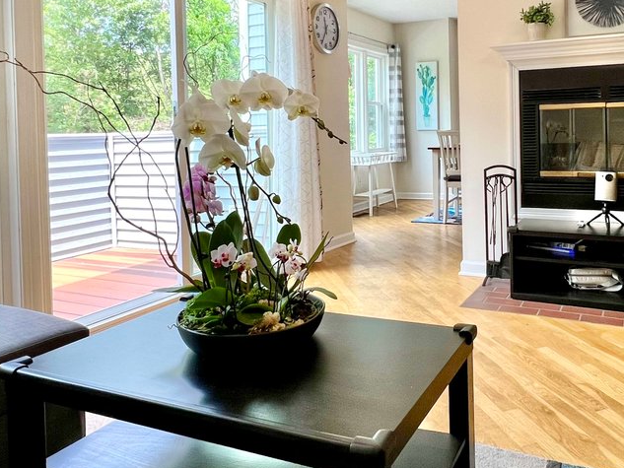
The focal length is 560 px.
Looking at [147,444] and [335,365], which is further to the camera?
[147,444]

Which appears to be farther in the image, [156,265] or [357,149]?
[357,149]

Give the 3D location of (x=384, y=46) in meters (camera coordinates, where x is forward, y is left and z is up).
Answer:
(7.55, -1.04, 2.62)

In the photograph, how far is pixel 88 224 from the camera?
10.3 feet

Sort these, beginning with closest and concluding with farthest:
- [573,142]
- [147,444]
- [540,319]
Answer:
[147,444], [540,319], [573,142]

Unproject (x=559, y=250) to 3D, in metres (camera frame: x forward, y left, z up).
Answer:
(3.02, -1.42, -0.10)

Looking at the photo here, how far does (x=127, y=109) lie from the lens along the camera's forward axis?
3191mm

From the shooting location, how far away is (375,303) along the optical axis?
325cm

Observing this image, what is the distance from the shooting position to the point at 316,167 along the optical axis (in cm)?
428

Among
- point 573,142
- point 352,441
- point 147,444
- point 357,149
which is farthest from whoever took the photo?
point 357,149

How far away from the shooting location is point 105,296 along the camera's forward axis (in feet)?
10.9

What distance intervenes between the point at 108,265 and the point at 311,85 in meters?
1.87

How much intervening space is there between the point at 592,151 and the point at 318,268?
2082 mm

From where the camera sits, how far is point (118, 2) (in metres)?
3.14

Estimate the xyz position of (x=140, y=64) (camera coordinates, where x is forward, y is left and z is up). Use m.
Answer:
(3.24, 0.91, 0.95)

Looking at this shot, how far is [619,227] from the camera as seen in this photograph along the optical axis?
2.94m

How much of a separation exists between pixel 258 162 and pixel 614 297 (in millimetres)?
2489

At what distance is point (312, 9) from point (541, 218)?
245 cm

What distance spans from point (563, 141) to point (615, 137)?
12.4 inches

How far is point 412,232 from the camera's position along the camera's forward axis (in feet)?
18.0

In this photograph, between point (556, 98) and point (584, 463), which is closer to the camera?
point (584, 463)

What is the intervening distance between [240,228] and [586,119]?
270cm

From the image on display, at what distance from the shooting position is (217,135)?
1.19 metres
